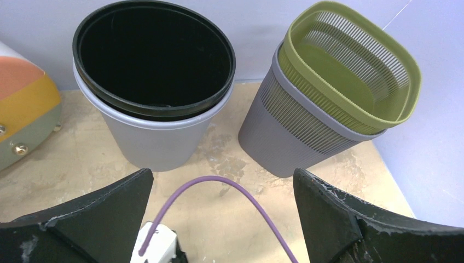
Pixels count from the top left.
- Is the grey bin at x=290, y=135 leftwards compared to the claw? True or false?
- false
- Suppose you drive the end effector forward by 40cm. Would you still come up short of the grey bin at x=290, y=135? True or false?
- false
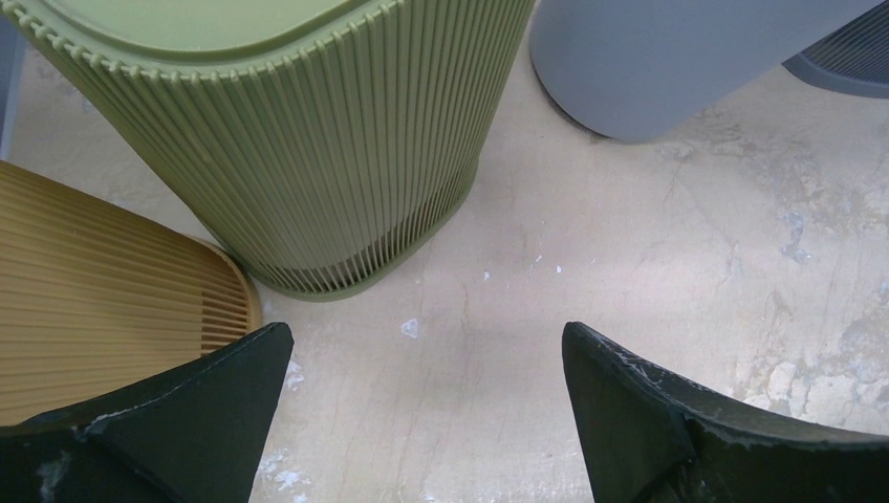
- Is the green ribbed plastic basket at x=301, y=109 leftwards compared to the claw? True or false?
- true
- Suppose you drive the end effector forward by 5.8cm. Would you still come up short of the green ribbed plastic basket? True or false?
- false
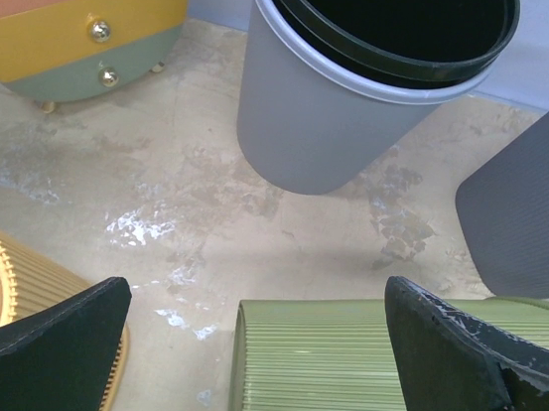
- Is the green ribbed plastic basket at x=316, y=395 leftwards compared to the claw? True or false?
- false
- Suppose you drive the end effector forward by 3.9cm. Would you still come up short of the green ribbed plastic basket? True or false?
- false
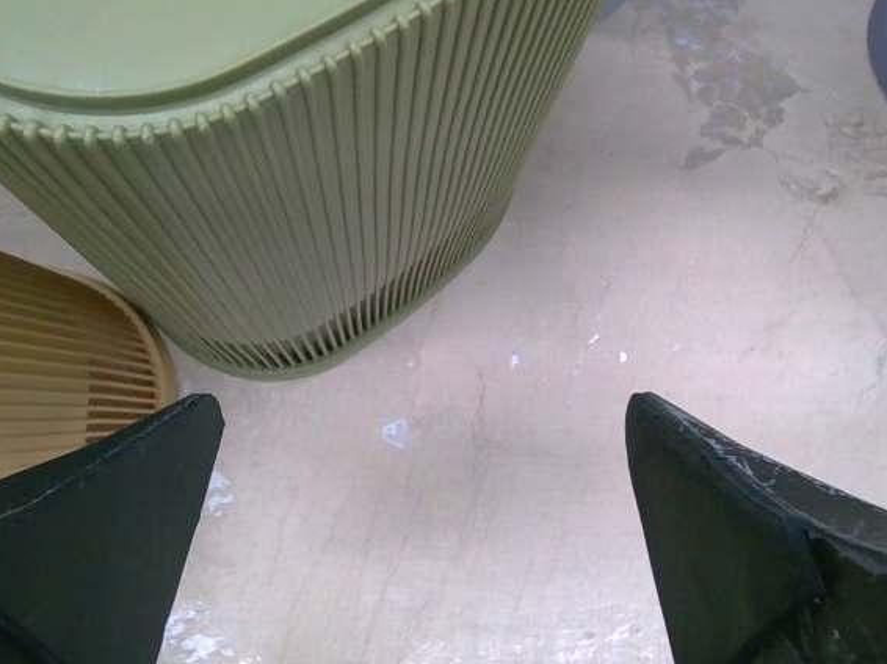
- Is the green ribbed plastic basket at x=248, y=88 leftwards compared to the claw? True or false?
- true
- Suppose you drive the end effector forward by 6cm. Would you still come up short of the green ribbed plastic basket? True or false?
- false
